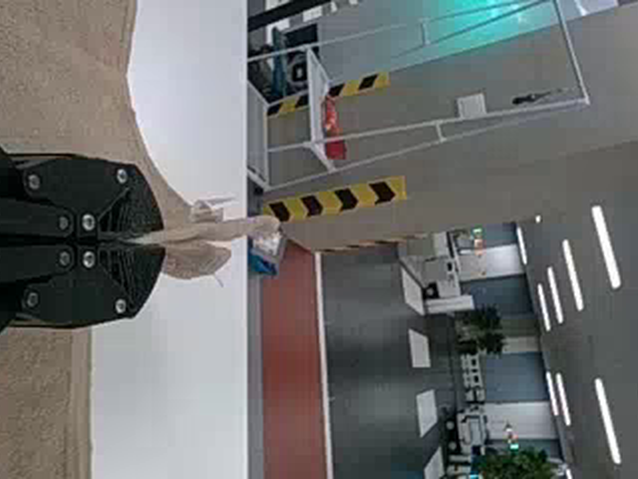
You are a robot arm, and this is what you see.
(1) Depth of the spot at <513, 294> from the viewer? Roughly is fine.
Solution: Its depth is about 12.3 meters.
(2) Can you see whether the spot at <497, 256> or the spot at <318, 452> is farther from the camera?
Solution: The spot at <497, 256> is more distant.
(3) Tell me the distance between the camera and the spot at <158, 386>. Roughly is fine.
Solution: Looks like 0.4 meters.
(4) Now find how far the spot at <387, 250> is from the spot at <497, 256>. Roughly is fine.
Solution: Around 7.8 meters.
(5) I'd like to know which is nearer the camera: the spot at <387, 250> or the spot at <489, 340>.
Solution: The spot at <387, 250> sits closer.
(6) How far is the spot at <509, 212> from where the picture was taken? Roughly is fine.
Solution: Its depth is about 2.5 meters.
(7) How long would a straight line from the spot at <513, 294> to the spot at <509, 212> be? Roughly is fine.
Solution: I'd say 10.9 meters.
